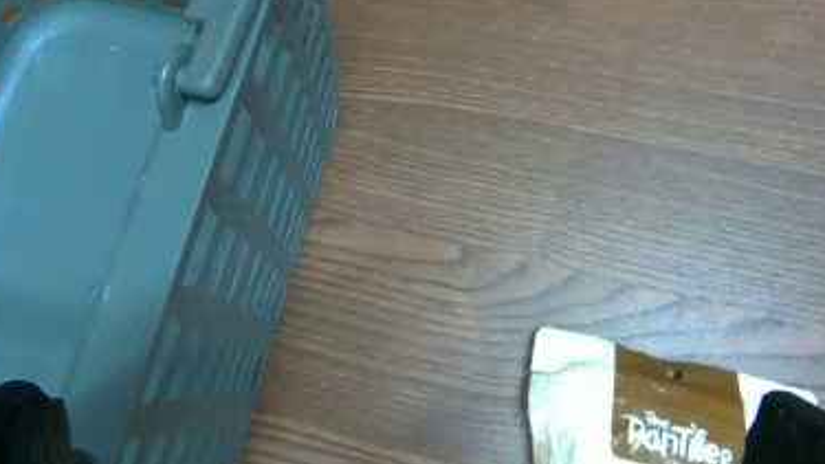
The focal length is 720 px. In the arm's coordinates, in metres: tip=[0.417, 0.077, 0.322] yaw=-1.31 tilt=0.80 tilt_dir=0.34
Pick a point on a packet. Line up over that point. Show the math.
Packet: pixel (639, 416)
Going straight down, the gripper lands at: (434, 426)
Gap right in the image ~ 0.107 m
Gap up in the image ~ 0.006 m
Image right, in the arm's axes = (cos(yaw), sin(yaw)) = (cos(-1.31), sin(-1.31)) = (0.258, -0.966)
Image up, in the arm's axes = (-sin(yaw), cos(yaw)) = (0.966, 0.258)
Move = gap right * image right + gap up * image up = 0.107 * (0.258, -0.966) + 0.006 * (0.966, 0.258) = (0.033, -0.102) m
Goal = tip + move = (0.417, 0.077) + (0.033, -0.102) = (0.450, -0.025) m
Length of the move = sqrt(0.033**2 + (-0.102)**2) = 0.107 m
Lined up to begin with (within 0.02 m)? 0.107 >= 0.02, so no
